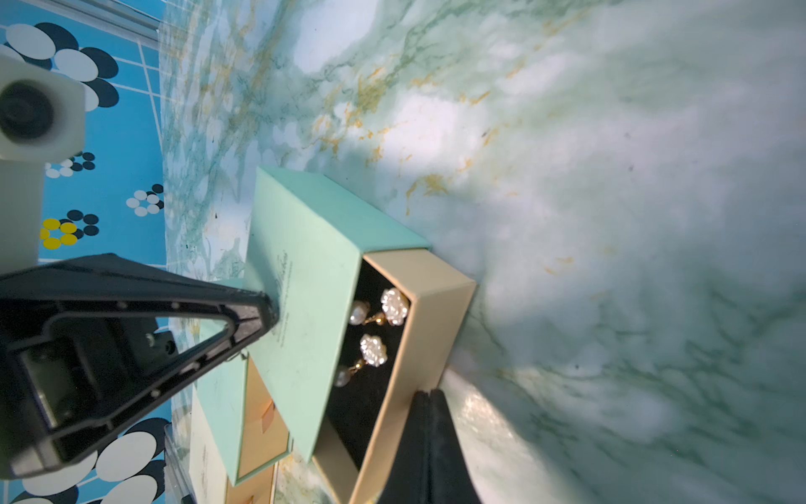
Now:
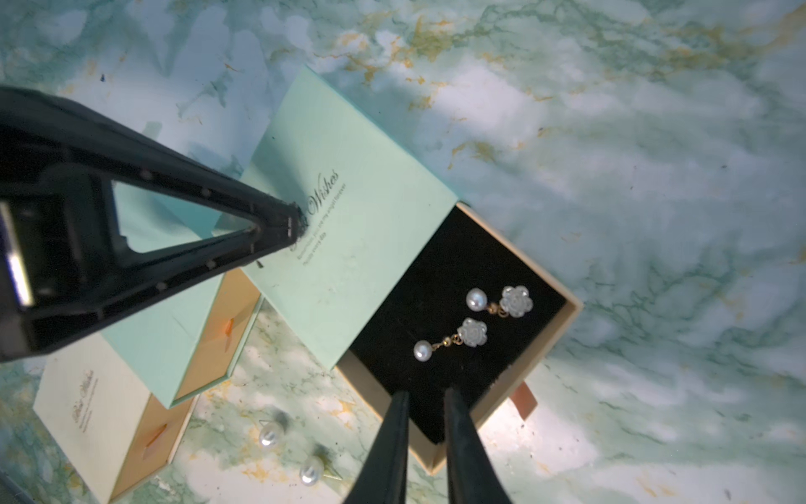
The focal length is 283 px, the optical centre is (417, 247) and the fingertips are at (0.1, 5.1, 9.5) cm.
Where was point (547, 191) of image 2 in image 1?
[511, 210]
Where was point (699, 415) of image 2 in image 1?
out of view
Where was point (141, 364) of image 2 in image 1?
[220, 444]
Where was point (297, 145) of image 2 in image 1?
[265, 236]
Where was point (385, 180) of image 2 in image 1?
[312, 251]
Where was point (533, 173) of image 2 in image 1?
[491, 191]
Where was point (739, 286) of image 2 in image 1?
out of view
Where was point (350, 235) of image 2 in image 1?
[301, 313]
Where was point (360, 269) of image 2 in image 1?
[311, 347]
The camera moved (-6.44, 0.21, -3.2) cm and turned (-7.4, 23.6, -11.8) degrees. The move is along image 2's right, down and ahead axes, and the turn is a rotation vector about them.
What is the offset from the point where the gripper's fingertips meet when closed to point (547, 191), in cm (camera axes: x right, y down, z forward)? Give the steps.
In image 1: (511, 210)
Lens distortion: small
With the camera's turn undone = (511, 210) rotated by (7.4, -23.6, 11.8) degrees = (402, 182)
Parallax in x = 402 - 547 = -145 px
Pixels from centre = 402 - 417 = -15 px
Depth = (focal length * move right - pixels from centre * move ahead) / parallax = (283 * (-6.44) - (-15) * (-3.2)) / (-145) = (-1822.52 - 48) / (-145) = -1870.52 / (-145) = 12.9 cm
Right of the camera: about 5.9 cm
Down from the camera: about -2.4 cm
From the fingertips = (right, down, depth) - fingertips = (5.9, -2.4, 12.9) - (0.1, 5.1, 9.5) = (5.8, -7.5, 3.4) cm
If I closed now, would that point be between the fingertips? no
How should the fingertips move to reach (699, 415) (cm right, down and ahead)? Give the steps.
In image 1: out of view, so can't triangulate
Estimated depth: about 11.4 cm
Right of the camera: about 11.4 cm
Down from the camera: about 6.4 cm
From the fingertips = (right, down, depth) - fingertips = (11.4, 6.4, 11.4) - (0.1, 5.1, 9.5) = (11.3, 1.3, 1.9) cm
If I closed now, would that point be between the fingertips? no
